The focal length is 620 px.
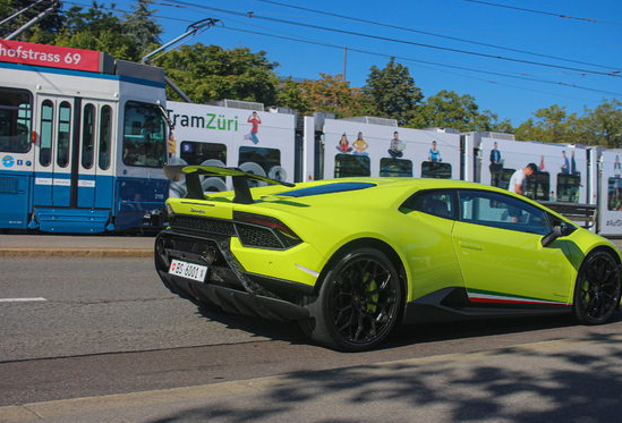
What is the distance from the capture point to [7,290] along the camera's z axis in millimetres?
6602

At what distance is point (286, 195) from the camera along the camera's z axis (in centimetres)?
519

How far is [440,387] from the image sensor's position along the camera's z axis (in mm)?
3588

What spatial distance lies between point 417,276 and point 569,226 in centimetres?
221

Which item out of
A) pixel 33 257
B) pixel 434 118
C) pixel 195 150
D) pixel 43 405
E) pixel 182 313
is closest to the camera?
pixel 43 405

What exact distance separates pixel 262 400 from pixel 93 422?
85 centimetres

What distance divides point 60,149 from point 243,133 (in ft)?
14.6

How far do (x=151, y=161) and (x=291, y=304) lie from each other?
392 inches

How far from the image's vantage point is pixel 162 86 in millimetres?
13663

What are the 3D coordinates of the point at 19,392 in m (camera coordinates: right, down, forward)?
(-1.67, 1.04, 3.56)

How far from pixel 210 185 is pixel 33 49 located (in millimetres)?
4581

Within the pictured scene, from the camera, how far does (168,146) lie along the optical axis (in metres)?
13.8

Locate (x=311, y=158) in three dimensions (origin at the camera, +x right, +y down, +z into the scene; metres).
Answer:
(0.00, -1.40, 16.34)

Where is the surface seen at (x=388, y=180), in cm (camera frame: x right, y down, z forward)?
(69, -27, 555)

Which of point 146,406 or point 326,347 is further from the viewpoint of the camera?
point 326,347

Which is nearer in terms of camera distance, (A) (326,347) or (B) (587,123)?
(A) (326,347)

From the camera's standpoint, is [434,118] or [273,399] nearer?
[273,399]

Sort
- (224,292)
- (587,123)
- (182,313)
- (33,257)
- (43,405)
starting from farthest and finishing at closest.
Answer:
(587,123) → (33,257) → (182,313) → (224,292) → (43,405)

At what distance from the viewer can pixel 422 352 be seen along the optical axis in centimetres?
482

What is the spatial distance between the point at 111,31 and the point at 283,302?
44.5m

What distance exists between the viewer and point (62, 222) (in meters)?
12.2

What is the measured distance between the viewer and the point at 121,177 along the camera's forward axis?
1297 centimetres

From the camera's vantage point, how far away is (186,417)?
302cm
